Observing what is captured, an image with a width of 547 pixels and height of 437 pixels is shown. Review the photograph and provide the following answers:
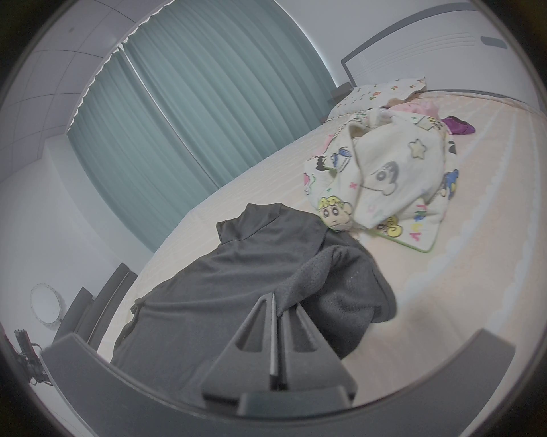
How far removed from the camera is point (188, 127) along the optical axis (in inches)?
48.78

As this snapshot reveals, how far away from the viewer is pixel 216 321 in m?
0.163

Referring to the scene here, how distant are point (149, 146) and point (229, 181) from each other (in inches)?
41.58

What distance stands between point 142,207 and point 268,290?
2356 millimetres

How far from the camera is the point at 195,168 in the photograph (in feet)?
4.834

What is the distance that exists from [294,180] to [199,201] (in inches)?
62.68

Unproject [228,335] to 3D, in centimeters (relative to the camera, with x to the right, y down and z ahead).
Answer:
(-5.1, 13.4, 13.9)

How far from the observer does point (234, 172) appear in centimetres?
153.7

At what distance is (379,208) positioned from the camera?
124 mm

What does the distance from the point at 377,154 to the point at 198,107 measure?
5.563ft

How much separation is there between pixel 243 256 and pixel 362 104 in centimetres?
93.6

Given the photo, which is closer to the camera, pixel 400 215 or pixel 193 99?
pixel 400 215

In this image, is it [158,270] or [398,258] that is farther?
[158,270]

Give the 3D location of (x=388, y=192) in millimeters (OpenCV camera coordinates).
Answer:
(109, -25, 117)

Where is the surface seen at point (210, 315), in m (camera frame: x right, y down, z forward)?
(-0.086, 0.134, 0.173)

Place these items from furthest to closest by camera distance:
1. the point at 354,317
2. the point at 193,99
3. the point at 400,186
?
the point at 193,99
the point at 400,186
the point at 354,317

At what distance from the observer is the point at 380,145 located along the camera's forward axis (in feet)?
0.409

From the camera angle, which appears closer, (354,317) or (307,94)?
(354,317)

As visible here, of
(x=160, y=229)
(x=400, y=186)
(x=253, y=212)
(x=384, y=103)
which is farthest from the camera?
(x=160, y=229)

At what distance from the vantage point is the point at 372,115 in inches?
6.08

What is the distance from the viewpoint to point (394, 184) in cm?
11.3

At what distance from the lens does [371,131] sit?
0.441ft

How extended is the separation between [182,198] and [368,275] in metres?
1.969
